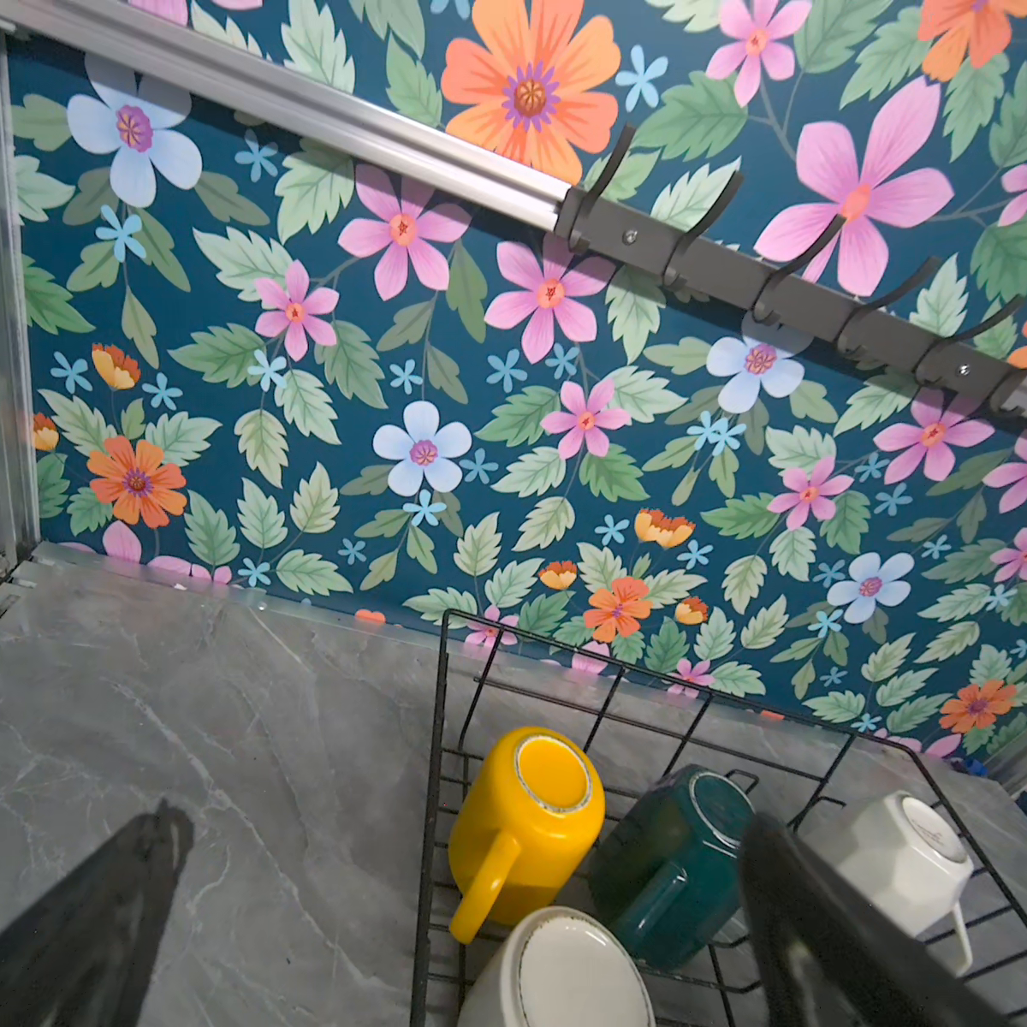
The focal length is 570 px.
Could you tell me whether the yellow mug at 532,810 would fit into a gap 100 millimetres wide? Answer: Yes.
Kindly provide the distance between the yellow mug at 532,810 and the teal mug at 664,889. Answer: 94 millimetres.
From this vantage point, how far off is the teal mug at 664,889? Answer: 345 millimetres.
